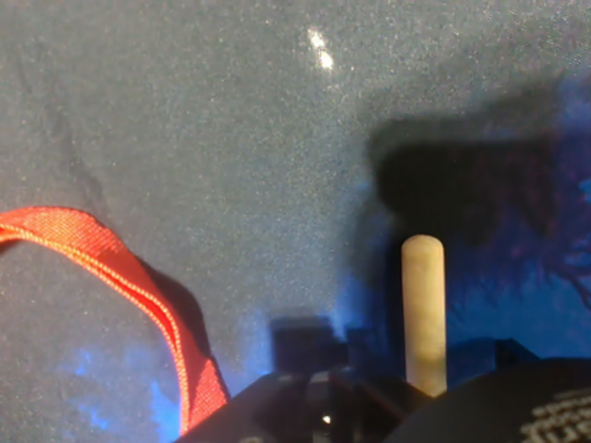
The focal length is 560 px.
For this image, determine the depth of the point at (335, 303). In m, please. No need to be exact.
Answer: Somewhere near 0.21m.
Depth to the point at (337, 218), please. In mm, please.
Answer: Looks like 206mm.
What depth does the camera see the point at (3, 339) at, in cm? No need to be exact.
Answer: That's 23cm.
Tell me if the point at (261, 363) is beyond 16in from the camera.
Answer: no
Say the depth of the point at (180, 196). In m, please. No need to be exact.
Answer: Looks like 0.21m.
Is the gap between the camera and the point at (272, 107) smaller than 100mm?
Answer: no
